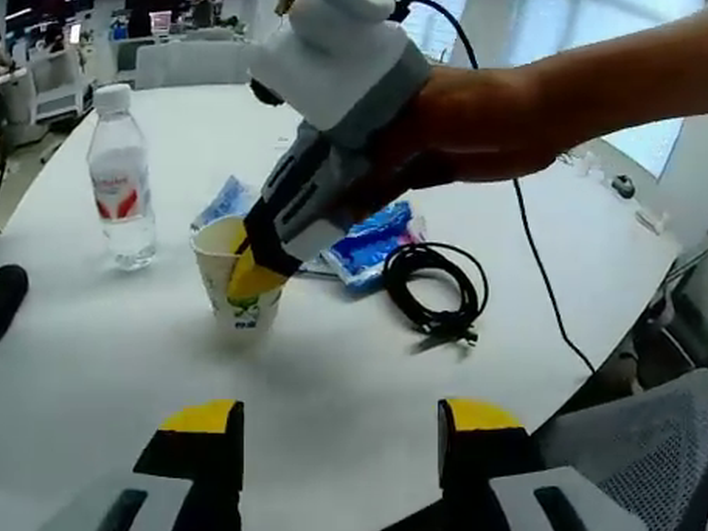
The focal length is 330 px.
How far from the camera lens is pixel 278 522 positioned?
152 millimetres

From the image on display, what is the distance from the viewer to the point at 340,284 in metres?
0.326

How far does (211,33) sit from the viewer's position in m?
2.399

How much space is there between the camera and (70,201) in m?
0.323

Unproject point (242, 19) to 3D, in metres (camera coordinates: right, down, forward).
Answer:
(-1.803, -4.085, 4.089)

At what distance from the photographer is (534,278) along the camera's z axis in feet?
1.371

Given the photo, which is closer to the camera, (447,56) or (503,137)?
(503,137)

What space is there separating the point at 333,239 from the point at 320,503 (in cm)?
16.5

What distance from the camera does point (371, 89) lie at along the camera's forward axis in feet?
0.404

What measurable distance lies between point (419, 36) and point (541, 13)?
163.9 centimetres

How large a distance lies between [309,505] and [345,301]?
0.187 m

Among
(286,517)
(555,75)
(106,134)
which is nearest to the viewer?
(555,75)

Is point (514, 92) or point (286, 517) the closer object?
point (514, 92)

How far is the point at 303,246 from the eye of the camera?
170 millimetres

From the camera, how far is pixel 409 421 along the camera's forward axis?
0.228m

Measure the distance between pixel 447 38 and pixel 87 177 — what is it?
3649 millimetres

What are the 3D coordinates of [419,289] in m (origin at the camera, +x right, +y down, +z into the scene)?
(0.070, 0.026, 0.346)

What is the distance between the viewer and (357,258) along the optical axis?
0.329 meters

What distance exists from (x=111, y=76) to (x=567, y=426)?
297.7 centimetres

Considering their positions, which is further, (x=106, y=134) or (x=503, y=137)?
(x=106, y=134)

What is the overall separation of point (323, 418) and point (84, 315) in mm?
226

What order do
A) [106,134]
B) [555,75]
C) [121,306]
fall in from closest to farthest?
[555,75]
[106,134]
[121,306]

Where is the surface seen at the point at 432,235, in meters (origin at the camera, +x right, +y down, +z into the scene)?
(0.107, -0.041, 0.438)
